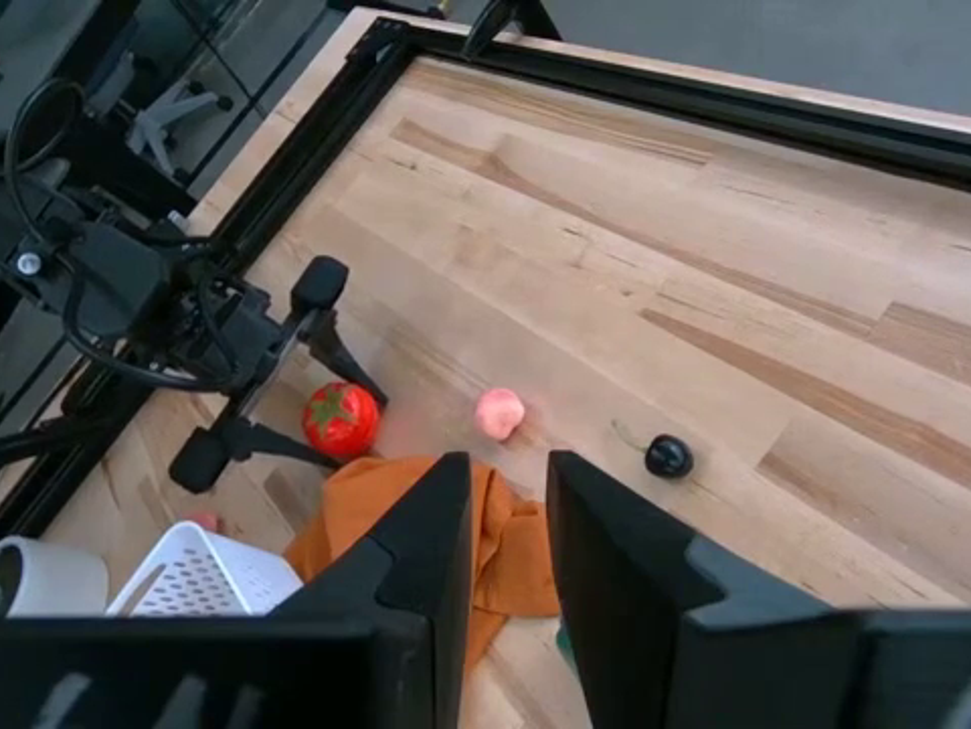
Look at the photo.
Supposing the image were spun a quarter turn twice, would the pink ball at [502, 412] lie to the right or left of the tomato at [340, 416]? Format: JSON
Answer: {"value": "left"}
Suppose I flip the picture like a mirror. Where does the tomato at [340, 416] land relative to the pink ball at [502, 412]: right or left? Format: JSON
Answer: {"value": "right"}
